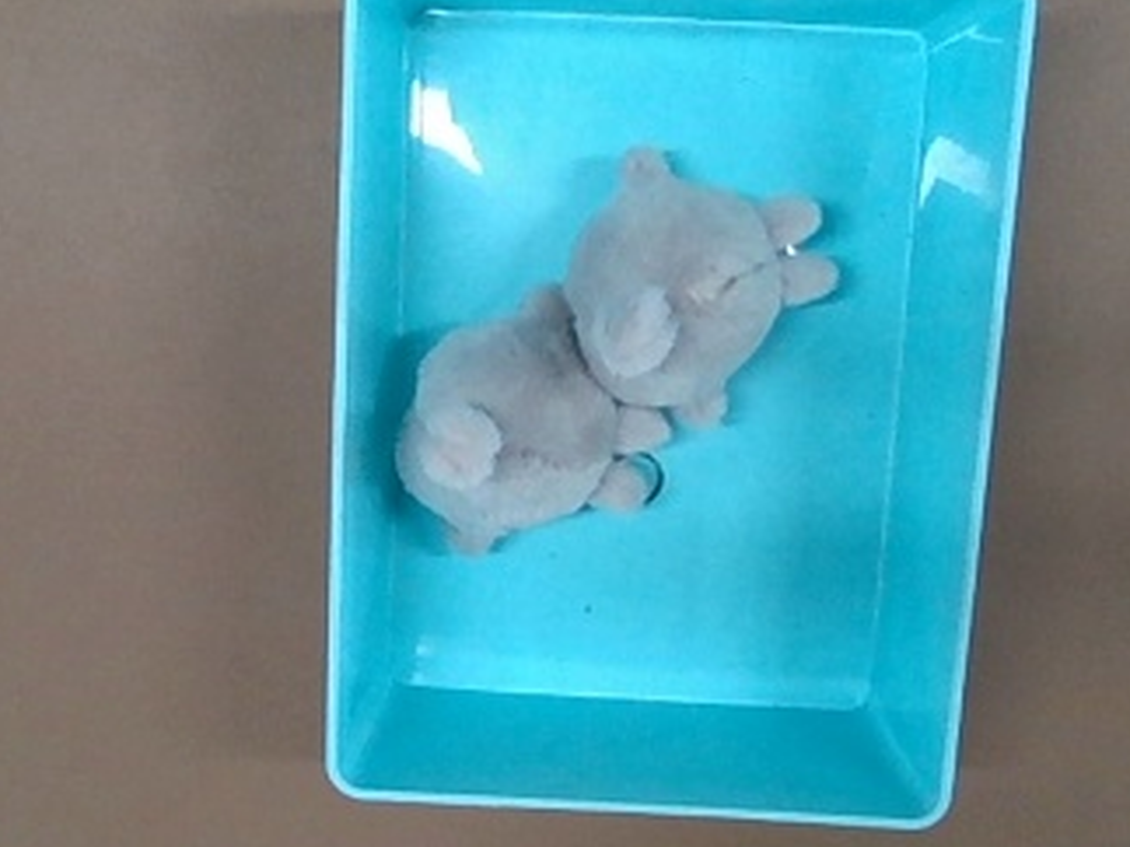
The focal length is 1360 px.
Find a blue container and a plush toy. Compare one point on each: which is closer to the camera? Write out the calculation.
Blue container: at (743, 649), depth ≈ 61.8 cm
Plush toy: at (680, 271), depth ≈ 51.2 cm
Compare the depths: 51.2 < 61.8
Closer to the camera: plush toy
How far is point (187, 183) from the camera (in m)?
0.589
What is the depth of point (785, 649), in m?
0.618
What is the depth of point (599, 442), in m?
0.555
